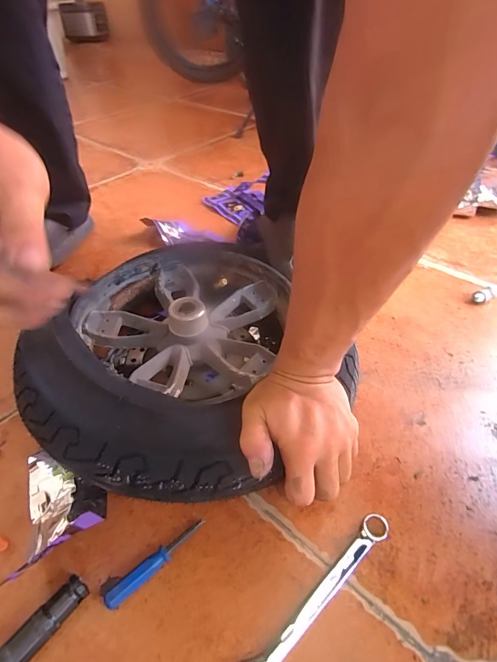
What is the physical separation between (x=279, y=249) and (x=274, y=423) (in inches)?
10.98

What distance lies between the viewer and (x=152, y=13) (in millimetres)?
1535

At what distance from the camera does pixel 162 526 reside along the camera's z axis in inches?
12.81

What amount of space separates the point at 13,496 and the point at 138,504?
0.411 ft

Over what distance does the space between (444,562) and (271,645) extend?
0.525ft

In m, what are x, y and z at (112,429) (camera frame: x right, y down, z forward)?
(-0.115, 0.083, 0.298)

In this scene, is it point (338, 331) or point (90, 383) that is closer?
point (338, 331)

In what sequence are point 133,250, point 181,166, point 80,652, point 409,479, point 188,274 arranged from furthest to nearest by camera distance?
point 181,166, point 133,250, point 188,274, point 409,479, point 80,652

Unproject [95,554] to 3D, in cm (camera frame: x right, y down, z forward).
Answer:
(-13.4, 19.6, 30.6)

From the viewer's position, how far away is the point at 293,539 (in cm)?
32.2

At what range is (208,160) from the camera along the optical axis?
3.285 feet

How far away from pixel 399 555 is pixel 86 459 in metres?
0.279

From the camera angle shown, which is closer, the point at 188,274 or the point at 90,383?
the point at 90,383

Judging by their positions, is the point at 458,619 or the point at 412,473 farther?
the point at 412,473

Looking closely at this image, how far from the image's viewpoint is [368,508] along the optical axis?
1.129 ft

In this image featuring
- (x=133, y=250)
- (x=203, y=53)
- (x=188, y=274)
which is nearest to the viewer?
(x=188, y=274)

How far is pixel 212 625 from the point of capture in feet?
0.897

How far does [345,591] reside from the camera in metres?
0.295

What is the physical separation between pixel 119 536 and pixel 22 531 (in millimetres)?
93

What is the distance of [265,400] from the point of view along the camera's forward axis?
0.306 metres

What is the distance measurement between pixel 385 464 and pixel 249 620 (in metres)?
0.191

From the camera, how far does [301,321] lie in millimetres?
273

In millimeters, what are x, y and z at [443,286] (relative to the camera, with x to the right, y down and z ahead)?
(303, -69, 593)
